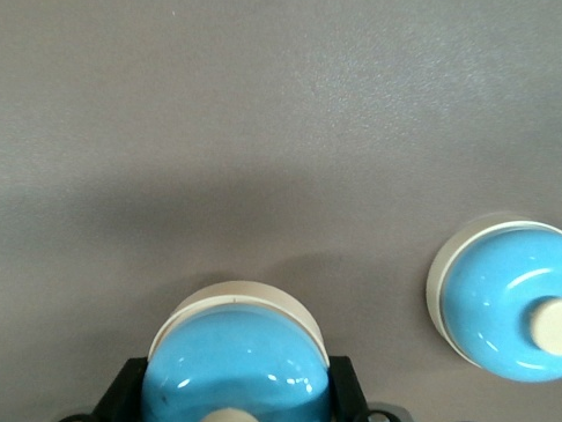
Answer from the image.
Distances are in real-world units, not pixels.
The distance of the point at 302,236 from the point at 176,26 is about ten centimetres.
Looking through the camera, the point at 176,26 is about eighteen centimetres away.
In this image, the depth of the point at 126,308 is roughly nineteen centimetres.
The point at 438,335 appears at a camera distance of nineteen centimetres.
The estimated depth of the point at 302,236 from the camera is nineteen centimetres.
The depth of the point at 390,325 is nineteen centimetres.
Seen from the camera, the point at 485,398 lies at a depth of twenty centimetres.
